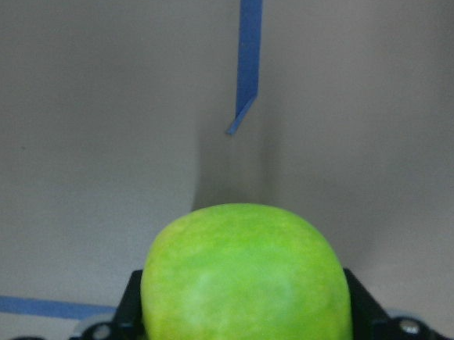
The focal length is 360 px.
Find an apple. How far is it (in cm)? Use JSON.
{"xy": [236, 271], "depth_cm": 12.6}
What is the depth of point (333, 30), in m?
0.16
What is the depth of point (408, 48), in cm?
15.6
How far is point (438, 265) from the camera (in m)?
0.17
